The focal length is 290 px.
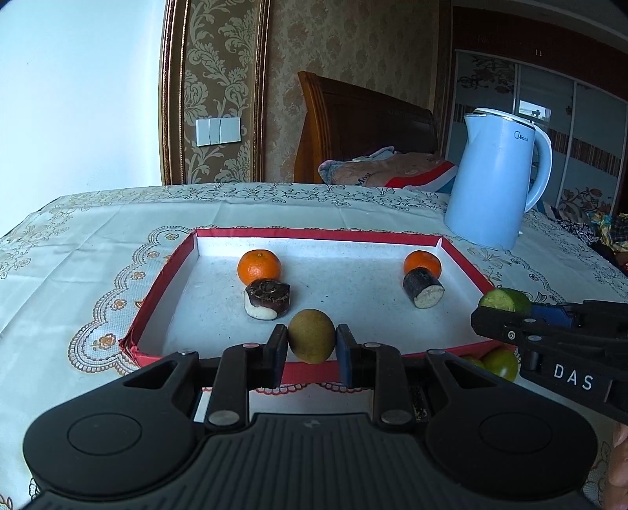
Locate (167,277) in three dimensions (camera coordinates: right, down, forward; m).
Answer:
(-0.134, 0.016, 0.252)

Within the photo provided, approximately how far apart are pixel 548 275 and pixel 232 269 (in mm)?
471

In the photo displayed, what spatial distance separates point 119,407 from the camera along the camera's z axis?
5.5 centimetres

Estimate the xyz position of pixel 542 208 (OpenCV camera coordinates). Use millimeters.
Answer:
(1581, -359, 1522)

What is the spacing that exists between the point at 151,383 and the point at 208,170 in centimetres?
95.2

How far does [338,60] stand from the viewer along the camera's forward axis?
1.247m

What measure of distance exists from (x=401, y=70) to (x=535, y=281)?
2056 mm

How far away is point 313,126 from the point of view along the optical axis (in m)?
1.158

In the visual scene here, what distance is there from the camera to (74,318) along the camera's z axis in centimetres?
21.6

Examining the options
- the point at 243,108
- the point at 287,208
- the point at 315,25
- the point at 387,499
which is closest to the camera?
the point at 387,499

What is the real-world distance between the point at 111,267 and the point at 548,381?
1.341ft

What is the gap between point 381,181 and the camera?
1.087 metres

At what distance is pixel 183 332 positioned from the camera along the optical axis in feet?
0.748

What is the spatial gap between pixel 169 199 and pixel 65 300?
326mm

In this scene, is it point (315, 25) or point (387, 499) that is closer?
point (387, 499)

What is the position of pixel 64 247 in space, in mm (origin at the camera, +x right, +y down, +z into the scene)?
(-371, -20, 328)

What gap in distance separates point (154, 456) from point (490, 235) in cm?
51.9

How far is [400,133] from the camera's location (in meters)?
1.816

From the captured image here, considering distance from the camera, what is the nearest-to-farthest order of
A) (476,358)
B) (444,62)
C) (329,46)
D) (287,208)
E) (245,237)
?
(476,358)
(245,237)
(287,208)
(329,46)
(444,62)

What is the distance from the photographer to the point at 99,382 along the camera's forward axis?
0.547 ft

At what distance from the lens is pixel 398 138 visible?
70.98 inches

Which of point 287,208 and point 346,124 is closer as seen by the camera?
point 287,208

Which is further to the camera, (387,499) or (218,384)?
(218,384)
